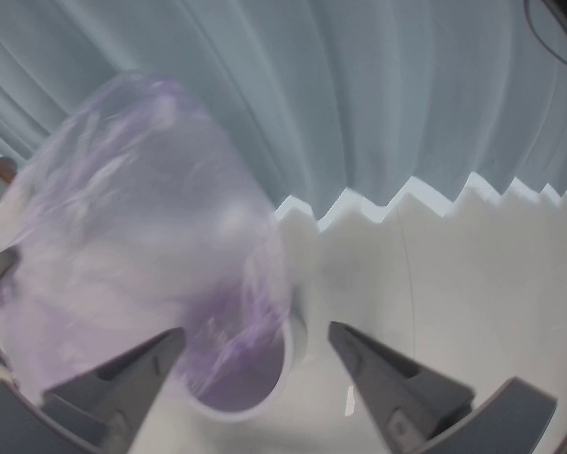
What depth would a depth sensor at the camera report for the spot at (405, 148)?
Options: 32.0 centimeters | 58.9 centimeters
32.0 centimeters
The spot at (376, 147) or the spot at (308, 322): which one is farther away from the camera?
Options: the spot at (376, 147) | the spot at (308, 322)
the spot at (308, 322)
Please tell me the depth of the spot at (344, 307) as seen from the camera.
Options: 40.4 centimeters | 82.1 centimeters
40.4 centimeters
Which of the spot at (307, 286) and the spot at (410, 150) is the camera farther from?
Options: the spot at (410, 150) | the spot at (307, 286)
the spot at (307, 286)
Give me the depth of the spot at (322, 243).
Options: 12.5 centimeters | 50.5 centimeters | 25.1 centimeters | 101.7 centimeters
50.5 centimeters
